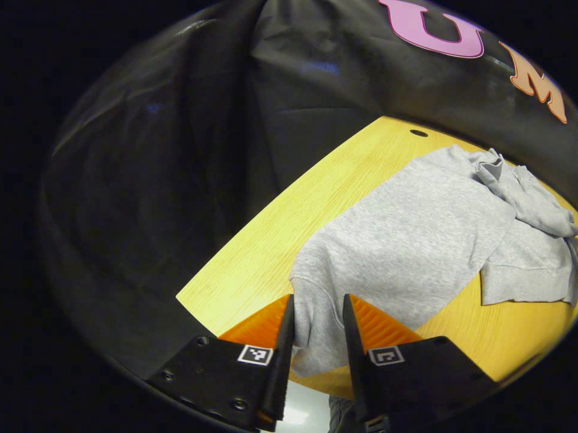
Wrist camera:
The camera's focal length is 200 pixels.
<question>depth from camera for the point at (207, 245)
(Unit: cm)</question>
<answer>About 59.1 cm.</answer>
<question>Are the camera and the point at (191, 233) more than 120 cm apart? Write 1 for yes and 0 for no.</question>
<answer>0</answer>
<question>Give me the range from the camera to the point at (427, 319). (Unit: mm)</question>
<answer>About 108 mm.</answer>
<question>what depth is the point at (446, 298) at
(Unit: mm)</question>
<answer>About 114 mm.</answer>
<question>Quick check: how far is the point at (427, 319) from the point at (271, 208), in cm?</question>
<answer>About 22.1 cm.</answer>
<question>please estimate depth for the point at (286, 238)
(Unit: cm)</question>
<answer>About 20.5 cm.</answer>
